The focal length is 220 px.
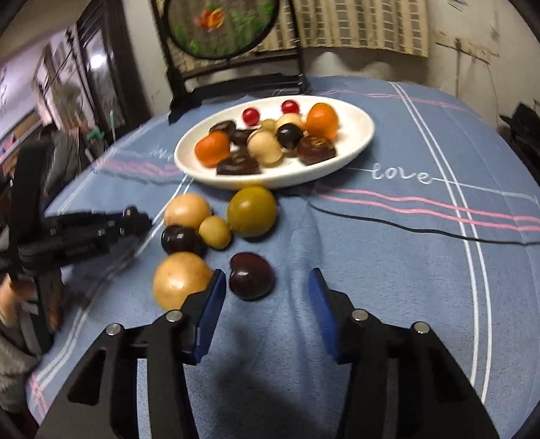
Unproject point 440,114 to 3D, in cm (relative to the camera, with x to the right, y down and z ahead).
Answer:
(31.2, -19.0, 26.8)

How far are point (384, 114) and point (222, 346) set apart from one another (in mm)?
373

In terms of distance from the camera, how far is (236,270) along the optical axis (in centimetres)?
13.1

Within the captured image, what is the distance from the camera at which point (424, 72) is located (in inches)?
25.64

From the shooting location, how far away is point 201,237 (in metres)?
0.168

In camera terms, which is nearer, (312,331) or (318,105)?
(312,331)

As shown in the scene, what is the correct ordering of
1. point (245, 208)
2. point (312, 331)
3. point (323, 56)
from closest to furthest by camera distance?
point (312, 331)
point (245, 208)
point (323, 56)

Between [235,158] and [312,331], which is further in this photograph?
[235,158]

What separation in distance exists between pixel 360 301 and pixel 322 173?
0.368 ft

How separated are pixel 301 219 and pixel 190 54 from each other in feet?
1.732

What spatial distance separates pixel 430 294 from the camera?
4.12 inches

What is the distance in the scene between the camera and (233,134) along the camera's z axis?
244mm

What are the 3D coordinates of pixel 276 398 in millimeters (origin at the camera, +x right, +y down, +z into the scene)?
(4, 95, 86)

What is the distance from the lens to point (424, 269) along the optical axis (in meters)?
0.118

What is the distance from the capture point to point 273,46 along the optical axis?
2.351 feet

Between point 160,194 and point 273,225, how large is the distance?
0.158m

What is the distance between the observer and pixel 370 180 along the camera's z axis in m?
0.194

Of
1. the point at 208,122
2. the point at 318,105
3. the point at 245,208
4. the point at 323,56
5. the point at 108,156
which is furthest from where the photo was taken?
the point at 323,56

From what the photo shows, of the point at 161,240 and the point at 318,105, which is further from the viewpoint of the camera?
the point at 318,105

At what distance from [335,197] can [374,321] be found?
0.135 meters

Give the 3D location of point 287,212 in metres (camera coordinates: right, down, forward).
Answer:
(0.014, -0.006, 0.179)

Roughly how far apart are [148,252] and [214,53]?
19.00 inches

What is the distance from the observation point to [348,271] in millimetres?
134
